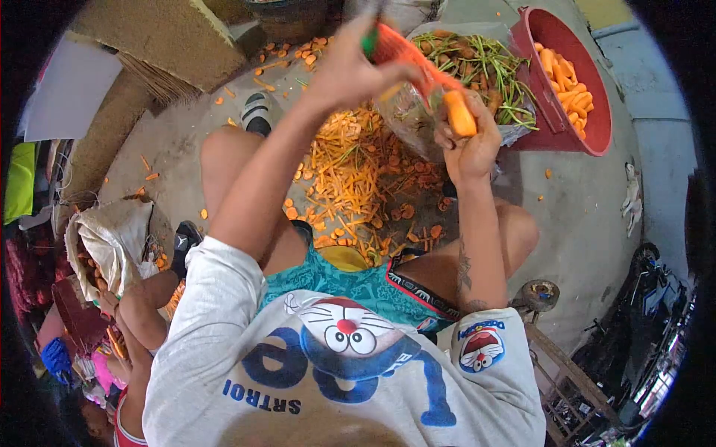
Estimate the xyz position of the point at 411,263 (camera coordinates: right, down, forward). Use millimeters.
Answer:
(125, 81, 490)

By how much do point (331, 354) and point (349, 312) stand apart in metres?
0.070

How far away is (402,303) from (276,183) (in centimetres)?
31.9

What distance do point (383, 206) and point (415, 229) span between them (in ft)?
0.504

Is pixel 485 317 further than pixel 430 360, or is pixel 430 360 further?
pixel 485 317

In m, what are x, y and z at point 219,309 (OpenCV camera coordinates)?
(-0.137, 0.083, 0.192)

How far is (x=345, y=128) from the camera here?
0.725 meters

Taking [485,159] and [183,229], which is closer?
[485,159]

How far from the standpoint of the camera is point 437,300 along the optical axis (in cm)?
40.2

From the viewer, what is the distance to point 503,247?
34.0cm

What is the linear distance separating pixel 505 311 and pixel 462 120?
0.968 ft

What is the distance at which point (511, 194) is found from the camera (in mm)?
839

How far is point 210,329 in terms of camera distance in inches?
6.80

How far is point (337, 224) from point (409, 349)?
0.622 meters

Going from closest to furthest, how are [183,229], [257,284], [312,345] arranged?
[312,345], [257,284], [183,229]

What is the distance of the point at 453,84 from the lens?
0.693ft

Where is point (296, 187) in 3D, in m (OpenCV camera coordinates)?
(-0.210, -0.142, 0.804)

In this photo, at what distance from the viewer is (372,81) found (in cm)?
17.9

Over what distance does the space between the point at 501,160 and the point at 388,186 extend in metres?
0.503

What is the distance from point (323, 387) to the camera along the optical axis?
0.183 m

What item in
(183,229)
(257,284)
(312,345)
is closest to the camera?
(312,345)

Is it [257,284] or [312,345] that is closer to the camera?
[312,345]

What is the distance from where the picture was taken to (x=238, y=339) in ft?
0.602
